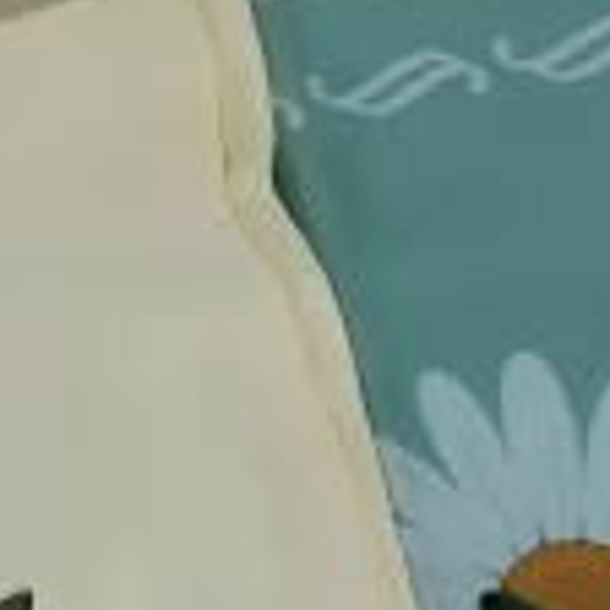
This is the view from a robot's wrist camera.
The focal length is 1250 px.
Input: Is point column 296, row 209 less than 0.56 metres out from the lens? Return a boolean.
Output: True
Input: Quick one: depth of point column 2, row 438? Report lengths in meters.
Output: ~0.307 metres
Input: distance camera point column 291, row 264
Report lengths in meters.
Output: ~0.263 metres
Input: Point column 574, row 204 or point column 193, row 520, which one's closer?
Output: Point column 574, row 204
